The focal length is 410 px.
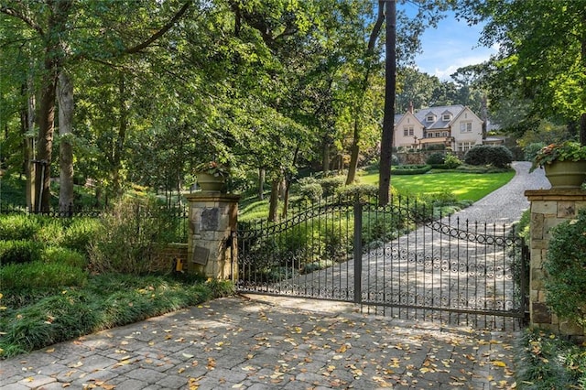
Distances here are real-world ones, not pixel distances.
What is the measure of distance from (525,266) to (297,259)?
512cm

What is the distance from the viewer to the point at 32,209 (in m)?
11.1

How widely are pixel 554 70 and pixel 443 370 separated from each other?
10752mm

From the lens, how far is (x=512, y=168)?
3244 cm

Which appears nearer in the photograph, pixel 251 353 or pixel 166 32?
pixel 251 353

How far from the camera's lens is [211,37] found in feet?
27.5

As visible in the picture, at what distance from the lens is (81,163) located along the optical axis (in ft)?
48.4

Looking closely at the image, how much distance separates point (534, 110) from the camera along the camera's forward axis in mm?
12445

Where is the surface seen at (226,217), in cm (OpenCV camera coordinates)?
(-115, 39, 715)

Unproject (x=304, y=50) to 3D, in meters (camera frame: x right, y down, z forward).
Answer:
(0.34, -4.27, 12.17)

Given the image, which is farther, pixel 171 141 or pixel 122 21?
pixel 171 141

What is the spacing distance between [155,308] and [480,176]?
28856 mm

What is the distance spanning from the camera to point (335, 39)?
39.5ft

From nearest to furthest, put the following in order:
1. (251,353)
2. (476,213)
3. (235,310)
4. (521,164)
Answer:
(251,353) → (235,310) → (476,213) → (521,164)

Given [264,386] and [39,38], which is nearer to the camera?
[264,386]

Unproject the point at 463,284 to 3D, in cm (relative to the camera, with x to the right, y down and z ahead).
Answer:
(338, 177, 815)

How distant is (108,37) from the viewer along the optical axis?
6590mm

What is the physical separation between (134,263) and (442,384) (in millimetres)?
5149

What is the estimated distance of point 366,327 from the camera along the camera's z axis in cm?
542

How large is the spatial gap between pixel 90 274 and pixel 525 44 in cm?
1087

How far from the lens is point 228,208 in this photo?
7172 millimetres

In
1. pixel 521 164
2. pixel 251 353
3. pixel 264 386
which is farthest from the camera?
pixel 521 164

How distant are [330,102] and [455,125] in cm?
4320
